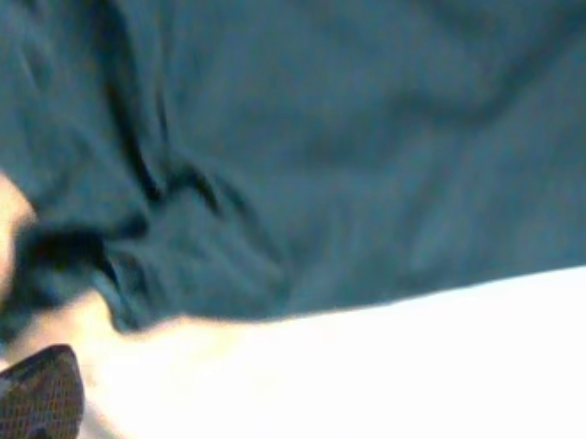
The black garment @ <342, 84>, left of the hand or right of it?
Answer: left
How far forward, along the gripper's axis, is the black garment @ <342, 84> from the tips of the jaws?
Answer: 23.4 cm
